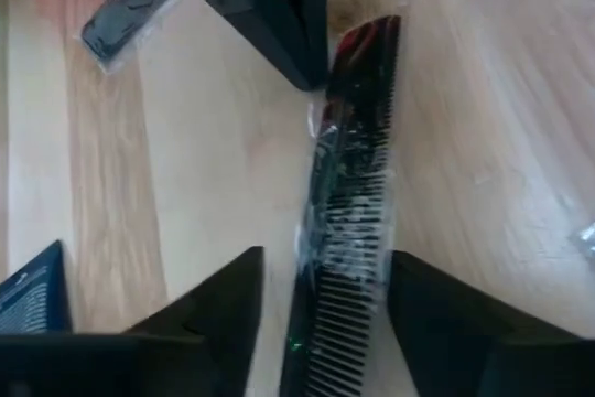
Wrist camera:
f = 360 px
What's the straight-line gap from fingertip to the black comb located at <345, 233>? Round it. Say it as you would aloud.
one centimetre
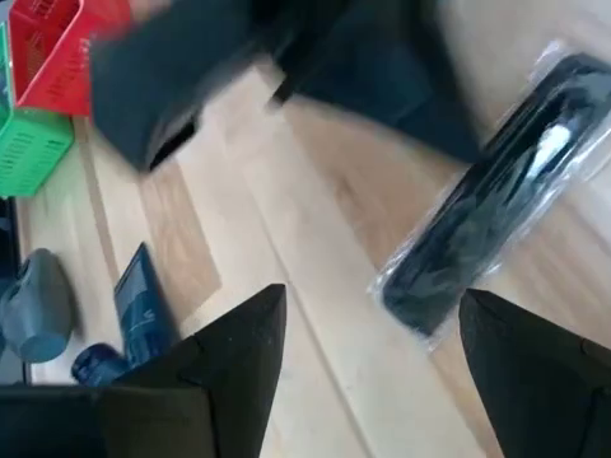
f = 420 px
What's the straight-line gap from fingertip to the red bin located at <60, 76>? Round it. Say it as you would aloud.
thirty-six centimetres
